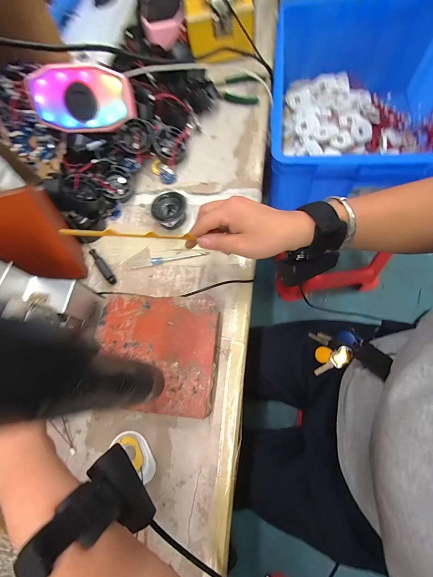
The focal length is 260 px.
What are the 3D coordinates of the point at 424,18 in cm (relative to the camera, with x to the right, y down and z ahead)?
(49.2, -63.8, 62.2)

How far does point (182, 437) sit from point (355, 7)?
1.06 metres

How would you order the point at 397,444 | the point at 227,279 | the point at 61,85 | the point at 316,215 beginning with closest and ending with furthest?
1. the point at 397,444
2. the point at 316,215
3. the point at 227,279
4. the point at 61,85

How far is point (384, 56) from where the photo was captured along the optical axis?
2.446 ft

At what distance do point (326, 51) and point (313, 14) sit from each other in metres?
0.12

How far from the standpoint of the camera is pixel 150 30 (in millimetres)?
544

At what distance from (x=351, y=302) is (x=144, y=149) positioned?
102.5cm

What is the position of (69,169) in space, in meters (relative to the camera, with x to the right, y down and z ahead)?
(-0.249, -0.201, 0.446)

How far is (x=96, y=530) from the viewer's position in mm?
181

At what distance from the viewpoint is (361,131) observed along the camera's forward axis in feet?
2.14

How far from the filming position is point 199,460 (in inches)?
11.40

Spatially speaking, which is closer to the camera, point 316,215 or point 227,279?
point 316,215

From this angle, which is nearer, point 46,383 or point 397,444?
point 46,383

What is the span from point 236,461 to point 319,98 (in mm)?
946

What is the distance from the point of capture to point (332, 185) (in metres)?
0.51

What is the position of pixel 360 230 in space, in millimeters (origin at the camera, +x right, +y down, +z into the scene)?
(152, -61, 277)

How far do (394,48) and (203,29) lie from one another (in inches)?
22.90

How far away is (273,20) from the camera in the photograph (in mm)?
643

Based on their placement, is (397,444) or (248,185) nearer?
(397,444)

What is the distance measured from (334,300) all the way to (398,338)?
2.607 ft

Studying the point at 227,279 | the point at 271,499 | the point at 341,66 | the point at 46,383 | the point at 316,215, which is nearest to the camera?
the point at 46,383

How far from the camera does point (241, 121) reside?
0.48m

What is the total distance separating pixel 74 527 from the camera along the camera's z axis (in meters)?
0.18
